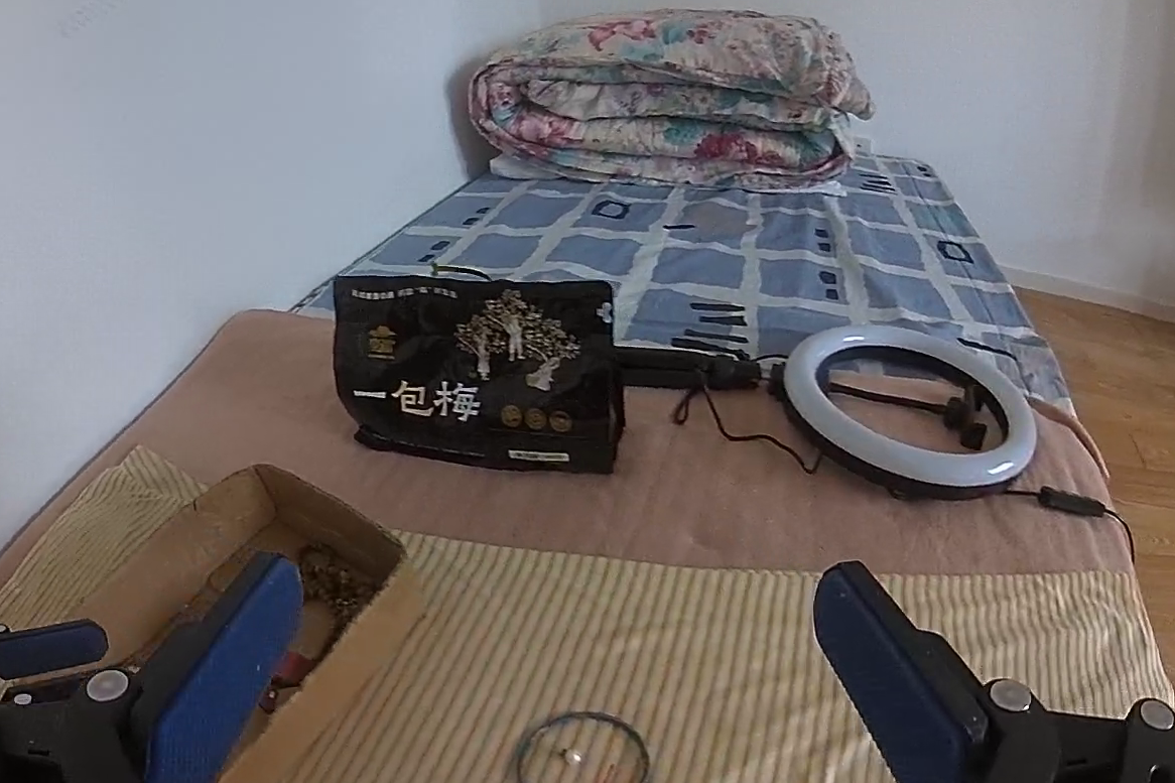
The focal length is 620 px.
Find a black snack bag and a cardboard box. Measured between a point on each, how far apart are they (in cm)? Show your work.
Black snack bag: pixel (494, 374), depth ≈ 47.6 cm
Cardboard box: pixel (264, 506), depth ≈ 43.6 cm
Offset in the image plane ≈ 20.4 cm
Depth offset = 47.6 − 43.6 = 4.0 cm
Distance = √(offset in the image plane² + depth offset²) = √(20.4² + 4.0²) = 20.8 cm
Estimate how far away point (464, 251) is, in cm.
91.5
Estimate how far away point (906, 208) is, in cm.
100.3
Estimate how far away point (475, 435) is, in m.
0.49
